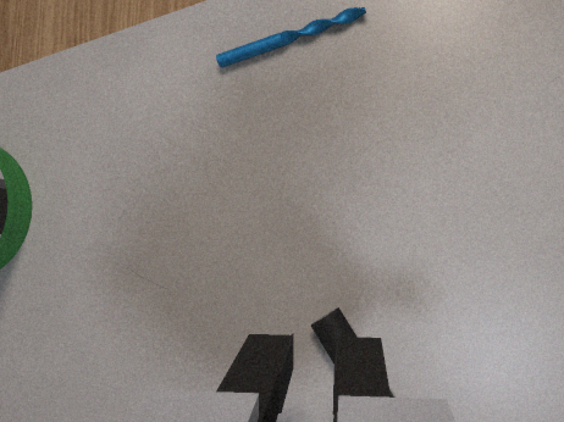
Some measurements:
Query: Operator question: is the drill bit to the gripper's left in this view?
Result: yes
Query: From this vantage point, how far off is the drill bit (mm)? No need to be exact.
Result: 221
Query: left shift needed to align gripper with pixel (172, 39)?
Result: yes
Query: Wrist camera view: which way, up or down, to aim the gripper at the drill bit?
Result: up
Query: State the distance between the gripper fingertips and pixel (447, 15). Measure in mm. No need to be exact.
Result: 157
Query: Is the arm lined up on pixel (348, 189), give or take 20 mm?
Result: no
Query: Determine the axial distance between the fingertips and pixel (172, 39). Measure in mm. No need to be exact.
Result: 88
Query: How much further along its pointing direction must the tool tip go to reach the level of pixel (348, 189) (mm)? No need to be exact.
Result: 67
